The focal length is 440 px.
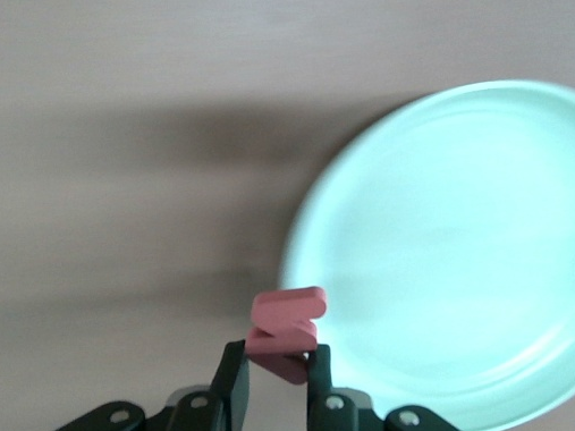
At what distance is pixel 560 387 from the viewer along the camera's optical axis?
0.803ft

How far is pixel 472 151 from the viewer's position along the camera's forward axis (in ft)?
0.716

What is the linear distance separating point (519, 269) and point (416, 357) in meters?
0.077

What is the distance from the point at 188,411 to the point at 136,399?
162 millimetres

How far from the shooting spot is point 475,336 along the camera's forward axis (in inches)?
9.87

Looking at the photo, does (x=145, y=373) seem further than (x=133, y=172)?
Yes

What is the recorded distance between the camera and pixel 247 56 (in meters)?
0.203

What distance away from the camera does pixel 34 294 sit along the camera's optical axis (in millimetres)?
234

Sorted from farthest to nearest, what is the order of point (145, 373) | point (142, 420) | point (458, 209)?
point (145, 373), point (458, 209), point (142, 420)

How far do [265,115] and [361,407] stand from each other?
0.448ft

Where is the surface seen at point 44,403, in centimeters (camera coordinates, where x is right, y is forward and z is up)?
(-13.7, 25.4, -10.6)

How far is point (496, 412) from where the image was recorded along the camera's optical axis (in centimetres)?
25.1

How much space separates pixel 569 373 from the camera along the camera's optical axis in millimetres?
244

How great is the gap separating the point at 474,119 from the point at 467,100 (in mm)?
15

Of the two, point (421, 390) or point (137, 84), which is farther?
point (421, 390)

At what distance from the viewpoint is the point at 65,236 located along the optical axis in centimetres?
22.5

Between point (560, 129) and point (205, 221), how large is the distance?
0.604 ft

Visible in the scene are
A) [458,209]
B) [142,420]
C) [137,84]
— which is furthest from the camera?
[458,209]

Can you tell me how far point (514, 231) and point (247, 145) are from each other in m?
0.150

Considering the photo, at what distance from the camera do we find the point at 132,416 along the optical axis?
11.3 centimetres

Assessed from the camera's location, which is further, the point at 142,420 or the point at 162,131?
the point at 162,131

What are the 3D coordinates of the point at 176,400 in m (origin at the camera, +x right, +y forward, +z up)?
(-0.032, 0.129, -0.054)

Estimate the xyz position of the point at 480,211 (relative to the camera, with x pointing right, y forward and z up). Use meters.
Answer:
(0.103, 0.228, 0.002)
